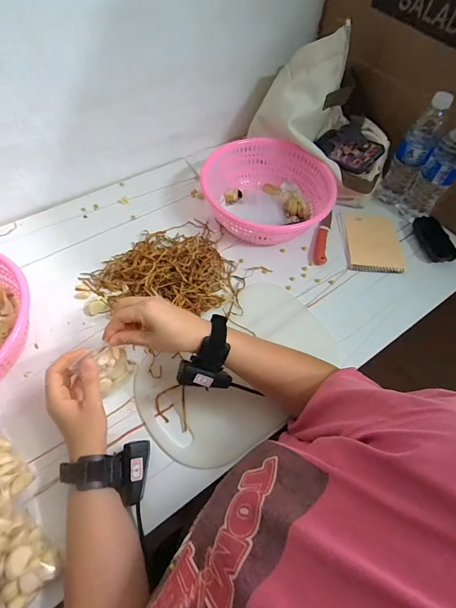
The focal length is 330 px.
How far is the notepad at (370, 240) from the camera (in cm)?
66.5
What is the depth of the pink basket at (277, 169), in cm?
64.8
